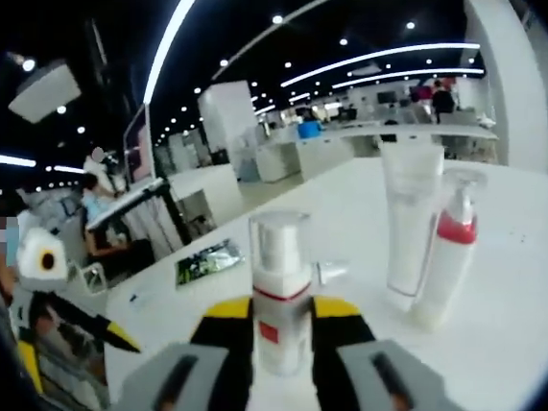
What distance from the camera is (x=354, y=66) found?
13.920ft

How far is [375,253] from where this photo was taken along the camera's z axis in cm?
29.0

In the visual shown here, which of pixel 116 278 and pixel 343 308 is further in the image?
pixel 116 278

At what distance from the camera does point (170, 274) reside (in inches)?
15.23

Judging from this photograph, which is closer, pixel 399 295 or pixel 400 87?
pixel 399 295

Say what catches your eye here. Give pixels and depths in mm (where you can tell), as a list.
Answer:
- small clear bottle (281,297)
- sachet (209,260): 401 mm
- white tube (408,219): 143 mm
- white table (533,267)
- pump bottle (447,257): 111 mm

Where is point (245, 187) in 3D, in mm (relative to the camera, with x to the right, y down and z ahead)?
(-596, -368, 4124)

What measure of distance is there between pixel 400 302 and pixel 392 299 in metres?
0.01

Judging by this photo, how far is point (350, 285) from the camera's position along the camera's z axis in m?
0.25

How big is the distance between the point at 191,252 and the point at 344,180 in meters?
0.55

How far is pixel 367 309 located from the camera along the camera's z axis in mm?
201

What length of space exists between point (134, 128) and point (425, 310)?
829 millimetres

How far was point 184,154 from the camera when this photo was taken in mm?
4954

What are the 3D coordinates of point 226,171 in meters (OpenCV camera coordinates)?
(-0.491, -0.348, 1.996)

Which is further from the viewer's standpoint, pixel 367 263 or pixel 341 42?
pixel 341 42

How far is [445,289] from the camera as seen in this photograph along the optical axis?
0.382 ft

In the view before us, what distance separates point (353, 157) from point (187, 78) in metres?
3.73

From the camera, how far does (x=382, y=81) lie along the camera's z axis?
400.0 centimetres
